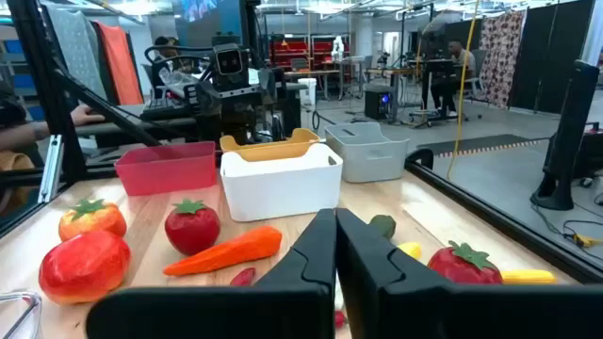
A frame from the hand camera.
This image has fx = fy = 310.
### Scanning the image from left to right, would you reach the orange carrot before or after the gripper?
before

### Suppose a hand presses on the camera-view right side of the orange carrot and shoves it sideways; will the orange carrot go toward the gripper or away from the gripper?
away from the gripper

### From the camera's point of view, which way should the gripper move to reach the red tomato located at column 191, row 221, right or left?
left

